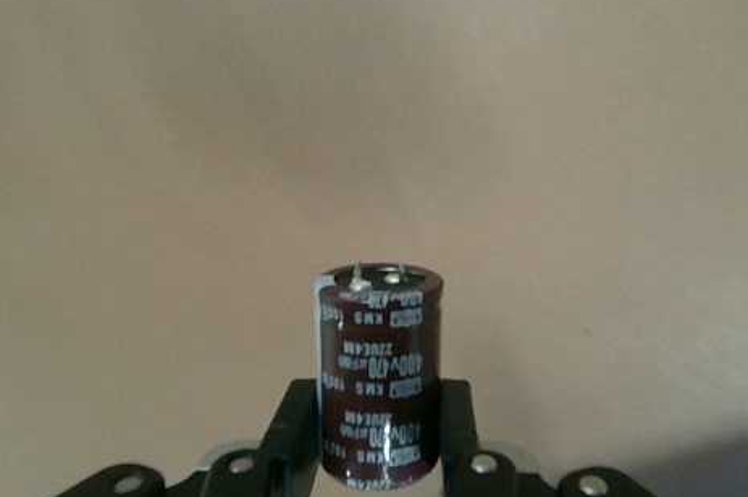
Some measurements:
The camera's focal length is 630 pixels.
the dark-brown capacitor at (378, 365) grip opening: 2.7 centimeters
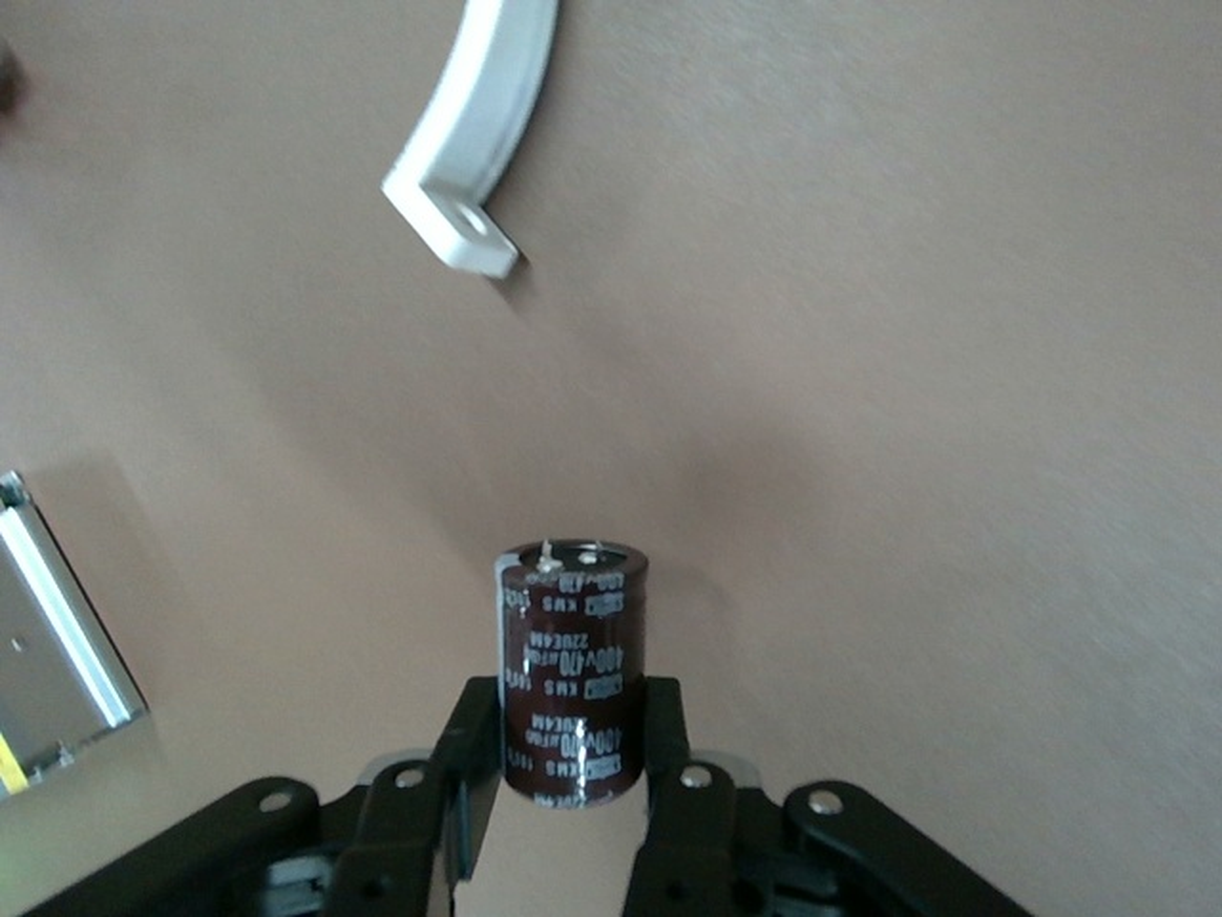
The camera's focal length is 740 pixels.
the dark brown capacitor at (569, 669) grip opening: 2.7 centimeters
